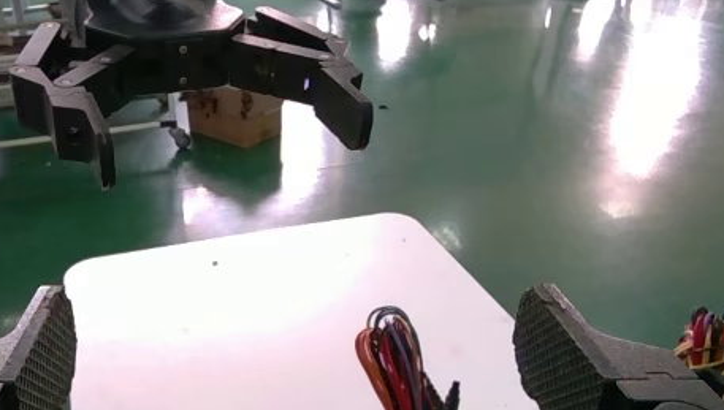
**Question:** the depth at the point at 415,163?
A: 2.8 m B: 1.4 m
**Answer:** A

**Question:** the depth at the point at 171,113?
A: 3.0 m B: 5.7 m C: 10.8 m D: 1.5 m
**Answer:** A

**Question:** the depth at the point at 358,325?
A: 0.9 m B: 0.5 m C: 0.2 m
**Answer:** A

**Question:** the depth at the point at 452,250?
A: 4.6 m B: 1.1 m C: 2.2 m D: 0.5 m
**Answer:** C

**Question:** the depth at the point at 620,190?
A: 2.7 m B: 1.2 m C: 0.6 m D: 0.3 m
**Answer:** A

